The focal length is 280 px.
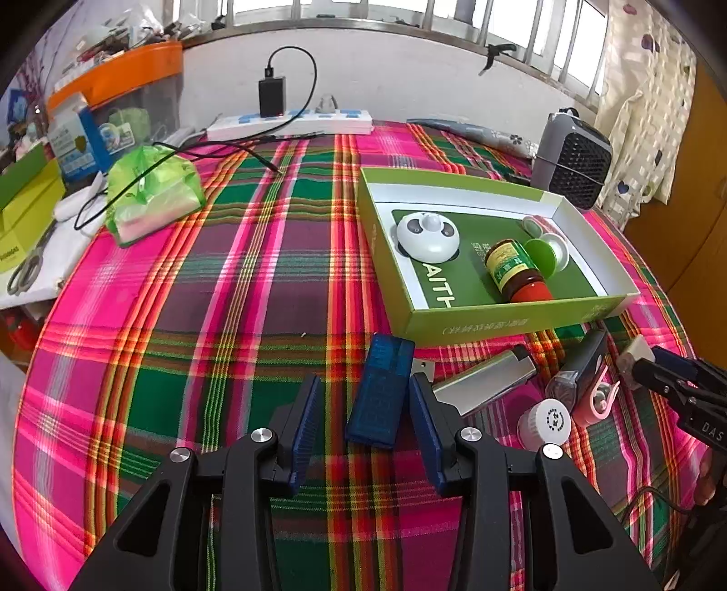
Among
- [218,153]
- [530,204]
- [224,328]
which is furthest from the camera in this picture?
[218,153]

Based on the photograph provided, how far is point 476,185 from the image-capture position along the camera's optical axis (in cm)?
22.8

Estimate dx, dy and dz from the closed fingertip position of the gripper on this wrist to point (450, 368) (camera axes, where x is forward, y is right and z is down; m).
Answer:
(0.013, 0.048, -0.003)

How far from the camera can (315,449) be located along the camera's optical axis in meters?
0.113

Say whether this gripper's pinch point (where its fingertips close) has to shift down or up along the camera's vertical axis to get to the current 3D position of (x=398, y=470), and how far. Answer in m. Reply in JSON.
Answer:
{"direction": "down", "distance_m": 0.037}

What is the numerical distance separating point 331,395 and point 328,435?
0.020 meters

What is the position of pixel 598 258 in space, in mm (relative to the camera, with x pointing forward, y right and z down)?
(208, 243, -52)

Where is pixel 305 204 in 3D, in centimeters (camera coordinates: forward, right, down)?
(22.2, -4.8, -8.9)

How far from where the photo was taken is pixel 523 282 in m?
0.149

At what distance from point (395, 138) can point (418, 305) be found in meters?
0.325

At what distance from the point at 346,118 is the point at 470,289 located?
0.328 metres

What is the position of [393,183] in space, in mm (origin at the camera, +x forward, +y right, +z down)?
(217, 26, -105)

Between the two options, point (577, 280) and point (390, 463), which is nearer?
point (390, 463)

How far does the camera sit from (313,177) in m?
0.253

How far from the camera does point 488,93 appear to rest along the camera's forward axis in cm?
47.2

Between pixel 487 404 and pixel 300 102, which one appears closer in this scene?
pixel 487 404

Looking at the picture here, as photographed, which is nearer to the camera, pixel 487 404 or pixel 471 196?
pixel 487 404

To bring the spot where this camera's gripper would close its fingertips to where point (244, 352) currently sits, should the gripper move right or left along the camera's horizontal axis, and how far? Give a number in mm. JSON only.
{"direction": "left", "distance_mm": 62}

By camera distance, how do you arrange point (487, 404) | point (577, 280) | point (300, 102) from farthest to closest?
point (300, 102) > point (577, 280) > point (487, 404)

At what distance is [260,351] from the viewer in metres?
0.140

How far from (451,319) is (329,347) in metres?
0.064

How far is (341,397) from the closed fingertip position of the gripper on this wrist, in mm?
12

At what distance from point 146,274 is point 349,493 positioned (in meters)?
0.200

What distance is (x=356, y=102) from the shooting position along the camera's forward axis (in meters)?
0.489

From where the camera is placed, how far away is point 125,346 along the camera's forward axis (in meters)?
0.129

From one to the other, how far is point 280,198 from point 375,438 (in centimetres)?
20.7

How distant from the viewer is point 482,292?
0.585 ft
